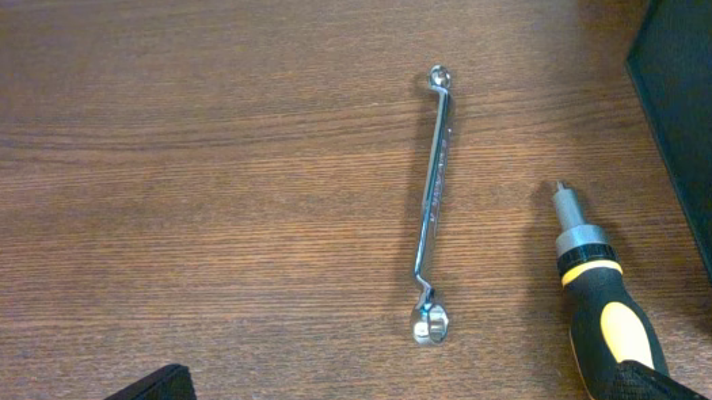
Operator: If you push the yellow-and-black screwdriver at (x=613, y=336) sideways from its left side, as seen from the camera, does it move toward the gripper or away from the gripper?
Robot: away from the gripper
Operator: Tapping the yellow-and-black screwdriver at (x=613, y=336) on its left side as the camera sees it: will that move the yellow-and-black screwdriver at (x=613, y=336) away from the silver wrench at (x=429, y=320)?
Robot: yes
